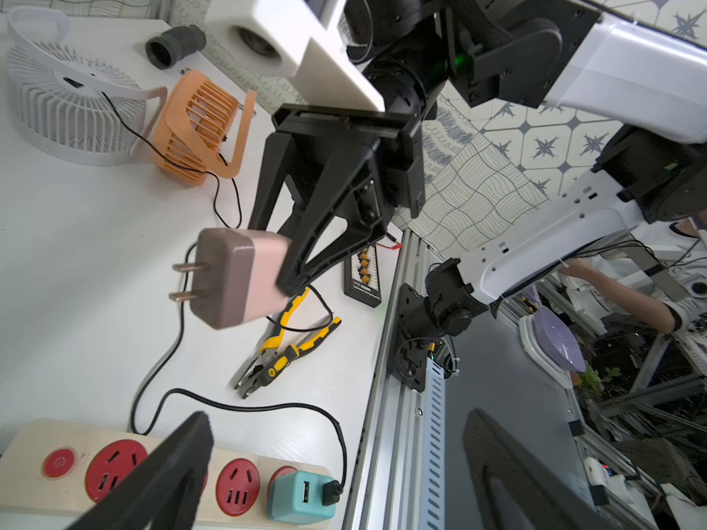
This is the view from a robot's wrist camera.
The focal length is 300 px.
Operator: Quick one: depth of the point at (427, 270)? Use m. Number only.
Robot: 0.711
Operator: Where along the depth axis is the point at (600, 95), counting from the camera? Use m. Number only.
Robot: 0.232
Operator: Under 0.4m from the camera, the point at (300, 113)?
Robot: Yep
